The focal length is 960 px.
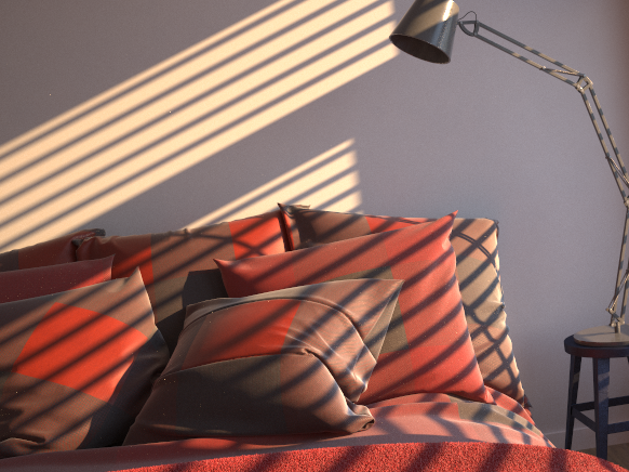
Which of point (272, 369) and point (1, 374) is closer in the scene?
point (272, 369)

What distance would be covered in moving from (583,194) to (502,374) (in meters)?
0.86

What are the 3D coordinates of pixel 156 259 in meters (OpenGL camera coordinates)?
(-0.49, -0.07, -3.00)

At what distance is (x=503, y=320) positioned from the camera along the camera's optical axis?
3.01 m

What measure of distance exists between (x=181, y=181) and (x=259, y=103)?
38cm

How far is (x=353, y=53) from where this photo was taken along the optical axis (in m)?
3.33

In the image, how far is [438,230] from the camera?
2.83m

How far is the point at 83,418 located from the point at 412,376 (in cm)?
85

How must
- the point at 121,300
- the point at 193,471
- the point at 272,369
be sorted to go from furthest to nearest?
the point at 121,300, the point at 272,369, the point at 193,471

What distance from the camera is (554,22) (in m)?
3.35

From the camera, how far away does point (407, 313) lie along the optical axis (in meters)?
2.63

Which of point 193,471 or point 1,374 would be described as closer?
point 193,471

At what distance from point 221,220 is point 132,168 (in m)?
0.35

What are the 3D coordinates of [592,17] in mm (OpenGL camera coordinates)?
(989, 775, -3352)

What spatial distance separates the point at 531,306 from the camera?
11.2ft

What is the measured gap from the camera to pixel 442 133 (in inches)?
132

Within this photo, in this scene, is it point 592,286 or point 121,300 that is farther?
point 592,286

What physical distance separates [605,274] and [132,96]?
5.86 ft

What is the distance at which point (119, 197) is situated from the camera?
3.33m

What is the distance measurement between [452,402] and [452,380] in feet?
0.21

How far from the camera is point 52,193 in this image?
3.32 m

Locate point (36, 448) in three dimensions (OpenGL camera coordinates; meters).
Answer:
(-0.68, -0.52, -2.38)

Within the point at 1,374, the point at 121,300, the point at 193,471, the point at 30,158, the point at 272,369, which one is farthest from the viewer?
the point at 30,158
